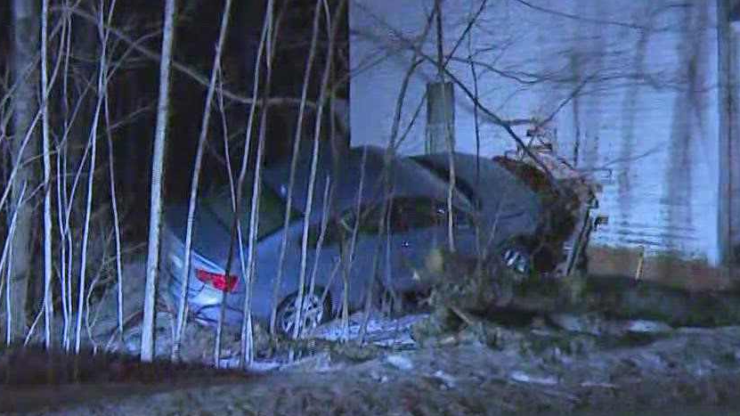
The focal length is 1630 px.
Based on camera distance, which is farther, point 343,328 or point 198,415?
point 343,328

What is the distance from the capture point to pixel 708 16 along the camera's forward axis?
62.0ft

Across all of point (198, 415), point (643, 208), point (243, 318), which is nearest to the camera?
point (198, 415)

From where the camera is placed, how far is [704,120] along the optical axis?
62.8ft

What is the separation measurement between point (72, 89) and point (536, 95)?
622cm

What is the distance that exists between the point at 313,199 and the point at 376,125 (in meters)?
8.26

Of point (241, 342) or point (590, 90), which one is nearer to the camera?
point (241, 342)

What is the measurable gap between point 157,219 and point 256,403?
9.54 ft

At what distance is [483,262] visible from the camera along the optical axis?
14246 millimetres

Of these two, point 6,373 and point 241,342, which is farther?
point 241,342

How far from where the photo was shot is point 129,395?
11.2 metres

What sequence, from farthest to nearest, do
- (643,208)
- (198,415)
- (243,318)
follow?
(643,208)
(243,318)
(198,415)

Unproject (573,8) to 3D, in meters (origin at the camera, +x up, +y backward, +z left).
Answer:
(2.51, -20.65, -2.57)

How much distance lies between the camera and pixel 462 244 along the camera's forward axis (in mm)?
16761

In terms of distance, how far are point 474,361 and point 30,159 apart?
4454 mm

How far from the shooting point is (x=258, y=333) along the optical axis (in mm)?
14598

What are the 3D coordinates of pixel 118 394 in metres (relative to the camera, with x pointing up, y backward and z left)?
(-1.29, -11.28, 1.75)

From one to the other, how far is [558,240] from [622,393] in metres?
7.03

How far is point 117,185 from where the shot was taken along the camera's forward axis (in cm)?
2579

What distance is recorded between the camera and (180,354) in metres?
14.2

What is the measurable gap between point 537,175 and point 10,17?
731cm

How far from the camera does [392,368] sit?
1228 centimetres

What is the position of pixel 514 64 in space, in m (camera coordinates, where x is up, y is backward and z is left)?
(1.91, -21.82, -1.92)
